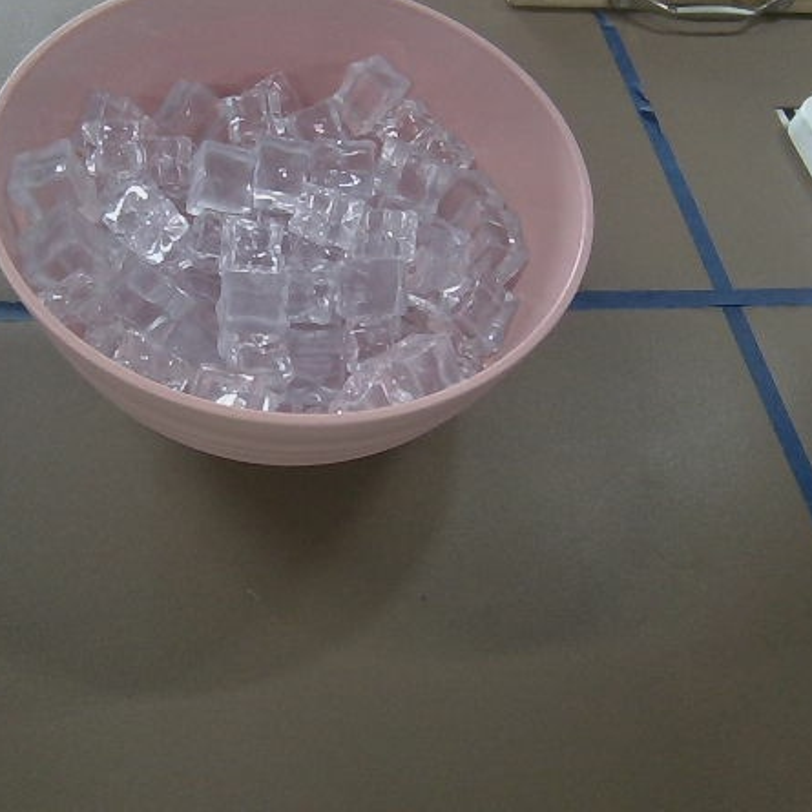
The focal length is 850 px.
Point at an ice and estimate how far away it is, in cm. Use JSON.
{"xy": [221, 168], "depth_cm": 31.3}
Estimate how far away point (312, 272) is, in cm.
29.8
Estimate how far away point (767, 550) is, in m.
0.33
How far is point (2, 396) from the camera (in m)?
0.33
